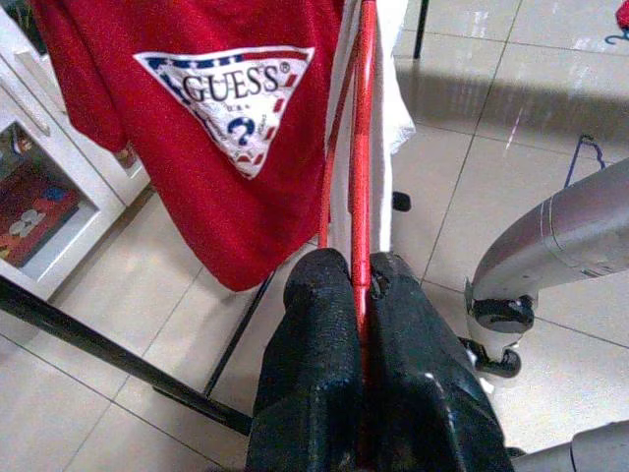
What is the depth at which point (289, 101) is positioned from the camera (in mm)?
590

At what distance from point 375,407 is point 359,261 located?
0.090ft

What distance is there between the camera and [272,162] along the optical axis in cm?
65.1

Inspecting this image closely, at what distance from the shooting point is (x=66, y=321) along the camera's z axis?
0.391 m

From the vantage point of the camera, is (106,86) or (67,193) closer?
(106,86)

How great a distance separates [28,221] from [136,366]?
29.40 inches

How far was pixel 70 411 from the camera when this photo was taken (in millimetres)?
881

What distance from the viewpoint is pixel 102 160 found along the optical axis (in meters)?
1.011

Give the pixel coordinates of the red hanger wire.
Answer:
[361,198]

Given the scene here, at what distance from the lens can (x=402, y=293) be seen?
2.95 inches

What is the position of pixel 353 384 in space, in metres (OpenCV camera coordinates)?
(0.005, 0.023, 0.061)

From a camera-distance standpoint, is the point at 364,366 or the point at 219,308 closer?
the point at 364,366

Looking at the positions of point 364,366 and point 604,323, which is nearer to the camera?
point 364,366

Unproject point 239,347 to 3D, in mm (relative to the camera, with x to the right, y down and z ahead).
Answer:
(-189, 261, 929)

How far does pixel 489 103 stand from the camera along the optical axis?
1351 mm

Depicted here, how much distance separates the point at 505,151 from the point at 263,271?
0.856m

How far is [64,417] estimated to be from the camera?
876mm

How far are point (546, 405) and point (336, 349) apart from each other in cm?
93.2
